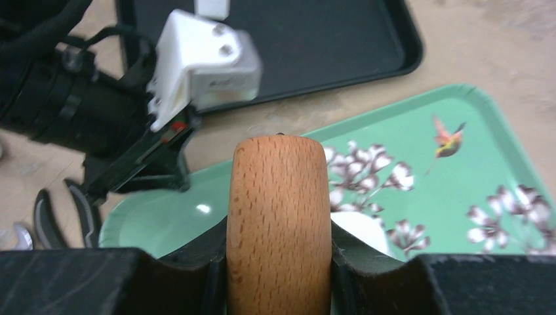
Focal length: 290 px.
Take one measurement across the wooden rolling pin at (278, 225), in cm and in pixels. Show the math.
Physical size ≈ 3.3 cm
Edges: (227, 225), (330, 225)
Apparent size = 330 - 227 = 103 px
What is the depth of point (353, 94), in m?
0.338
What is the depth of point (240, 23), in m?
0.352
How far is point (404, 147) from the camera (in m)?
0.322
